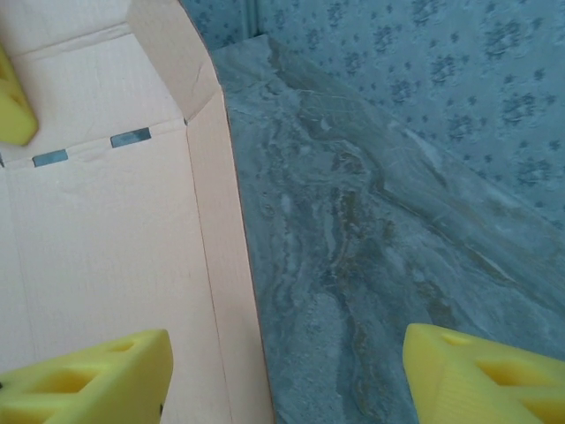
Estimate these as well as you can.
Question: What's the distance from my viewpoint to the point at (x=175, y=277) (cm)?
Answer: approximately 14.2 cm

Question: What's the distance from my viewpoint to the point at (x=365, y=390) (cm)?
Answer: approximately 32.3 cm

Question: What's the distance from my viewpoint to the point at (x=114, y=80) (cm)?
Answer: approximately 14.7 cm

Question: What's the distance from my viewpoint to the point at (x=486, y=41) (cm)?
Answer: approximately 42.3 cm

Question: What's the distance from my viewpoint to the point at (x=174, y=143) (cm)?
Answer: approximately 14.4 cm

Question: What's the distance from my viewpoint to the point at (x=330, y=109) (cm)?
Answer: approximately 59.8 cm

